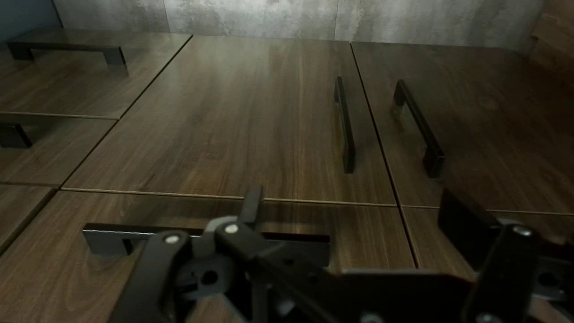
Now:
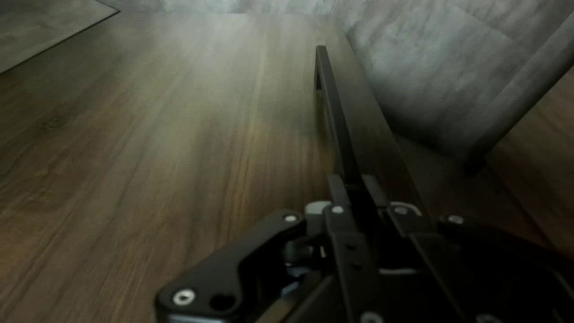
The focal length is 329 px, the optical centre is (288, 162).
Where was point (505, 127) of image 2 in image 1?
out of view
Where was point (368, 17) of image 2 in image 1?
out of view
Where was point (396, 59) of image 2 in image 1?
out of view
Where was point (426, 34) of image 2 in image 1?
out of view
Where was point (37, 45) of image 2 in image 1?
[157, 67]
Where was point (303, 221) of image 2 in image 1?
on the gripper
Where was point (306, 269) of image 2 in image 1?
on the gripper
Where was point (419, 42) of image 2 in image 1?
out of view
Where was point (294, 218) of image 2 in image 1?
on the gripper
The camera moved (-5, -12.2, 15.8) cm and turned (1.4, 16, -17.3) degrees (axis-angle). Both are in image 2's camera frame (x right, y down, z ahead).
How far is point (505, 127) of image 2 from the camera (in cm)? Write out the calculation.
In image 1: out of view, so can't triangulate
Depth by eye ≈ 75.4 cm
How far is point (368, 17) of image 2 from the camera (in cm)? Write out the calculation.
In image 1: out of view, so can't triangulate
Depth by eye ≈ 68.2 cm
